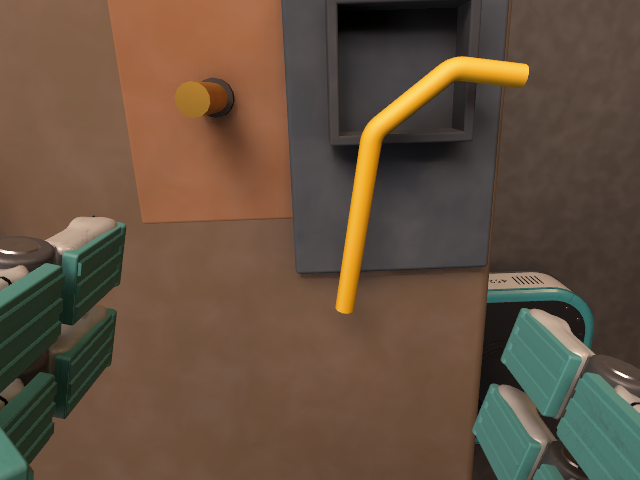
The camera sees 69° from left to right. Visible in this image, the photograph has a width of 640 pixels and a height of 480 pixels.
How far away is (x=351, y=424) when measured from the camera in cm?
50.0

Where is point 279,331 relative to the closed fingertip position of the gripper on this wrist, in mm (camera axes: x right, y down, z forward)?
(-38, 62, 318)

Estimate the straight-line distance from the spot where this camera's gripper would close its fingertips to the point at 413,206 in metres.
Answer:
0.287

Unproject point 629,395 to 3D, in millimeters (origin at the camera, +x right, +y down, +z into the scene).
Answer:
(69, 35, 104)

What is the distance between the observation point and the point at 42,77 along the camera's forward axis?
1.267 feet

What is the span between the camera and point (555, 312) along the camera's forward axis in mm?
1163

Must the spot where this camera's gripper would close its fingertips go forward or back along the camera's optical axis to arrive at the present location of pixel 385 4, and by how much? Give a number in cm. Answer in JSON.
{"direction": "forward", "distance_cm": 19.3}

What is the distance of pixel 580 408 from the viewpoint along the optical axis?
11.0cm

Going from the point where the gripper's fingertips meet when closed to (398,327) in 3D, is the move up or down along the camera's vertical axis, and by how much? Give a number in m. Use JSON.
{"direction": "down", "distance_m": 0.058}

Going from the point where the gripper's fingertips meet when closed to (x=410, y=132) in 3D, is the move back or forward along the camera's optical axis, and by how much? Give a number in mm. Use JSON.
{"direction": "forward", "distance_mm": 220}

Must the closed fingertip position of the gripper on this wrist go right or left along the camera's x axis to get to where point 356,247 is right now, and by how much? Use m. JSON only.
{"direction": "right", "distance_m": 0.031}

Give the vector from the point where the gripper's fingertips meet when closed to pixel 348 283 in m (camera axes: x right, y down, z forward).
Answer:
(0.025, 0.006, 0.234)

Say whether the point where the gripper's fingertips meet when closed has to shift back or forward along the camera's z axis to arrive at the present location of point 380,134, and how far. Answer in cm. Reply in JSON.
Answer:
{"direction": "forward", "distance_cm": 18.4}

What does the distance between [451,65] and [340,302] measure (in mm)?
200

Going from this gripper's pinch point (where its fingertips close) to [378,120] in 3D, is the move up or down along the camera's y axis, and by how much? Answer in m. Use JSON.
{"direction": "up", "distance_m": 0.114}

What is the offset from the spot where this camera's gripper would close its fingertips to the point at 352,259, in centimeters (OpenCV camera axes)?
(2.8, -1.4, 22.5)

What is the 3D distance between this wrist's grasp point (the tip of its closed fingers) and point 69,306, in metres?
0.069

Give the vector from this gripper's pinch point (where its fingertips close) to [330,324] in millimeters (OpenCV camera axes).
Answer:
(12, 54, 316)
